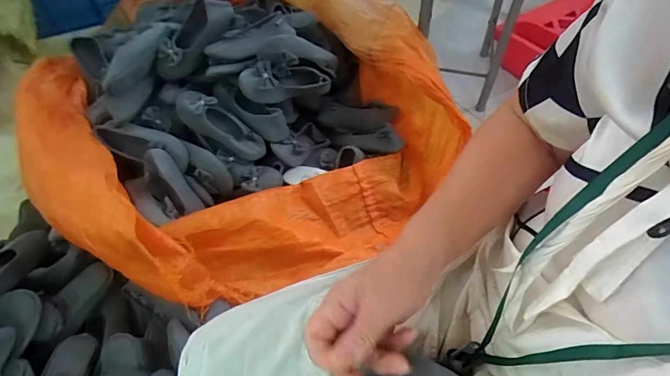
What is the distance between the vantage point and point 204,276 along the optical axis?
2.701 feet

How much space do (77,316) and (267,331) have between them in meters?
0.591

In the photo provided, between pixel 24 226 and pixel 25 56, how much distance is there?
0.786 meters

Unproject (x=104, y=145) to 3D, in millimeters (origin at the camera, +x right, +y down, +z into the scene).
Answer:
(-557, -102, 949)

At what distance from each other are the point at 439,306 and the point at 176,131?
80.9 cm

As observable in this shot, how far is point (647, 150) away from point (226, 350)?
0.356 meters

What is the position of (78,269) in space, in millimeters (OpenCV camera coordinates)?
(-533, 169, 817)

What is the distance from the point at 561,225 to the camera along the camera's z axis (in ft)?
0.755

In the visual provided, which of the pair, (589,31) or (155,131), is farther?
(155,131)

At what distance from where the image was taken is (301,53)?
1.011 metres

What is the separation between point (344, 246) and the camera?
2.892ft

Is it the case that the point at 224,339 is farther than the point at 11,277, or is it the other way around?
the point at 11,277

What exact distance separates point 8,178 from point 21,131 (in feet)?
1.416

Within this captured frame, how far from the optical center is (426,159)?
1.117 metres

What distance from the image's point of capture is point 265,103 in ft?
3.286

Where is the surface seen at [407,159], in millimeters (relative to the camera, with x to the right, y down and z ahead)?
(202, -81, 1098)

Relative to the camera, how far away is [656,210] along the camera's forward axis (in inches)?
7.26

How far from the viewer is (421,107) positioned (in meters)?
1.104

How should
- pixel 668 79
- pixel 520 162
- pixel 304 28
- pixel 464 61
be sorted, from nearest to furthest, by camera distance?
pixel 668 79 < pixel 520 162 < pixel 304 28 < pixel 464 61

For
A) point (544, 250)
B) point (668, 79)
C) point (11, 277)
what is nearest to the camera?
point (668, 79)

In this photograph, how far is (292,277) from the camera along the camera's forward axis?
2.796 ft

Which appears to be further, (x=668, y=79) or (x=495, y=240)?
(x=495, y=240)

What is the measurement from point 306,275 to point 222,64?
1.911 ft
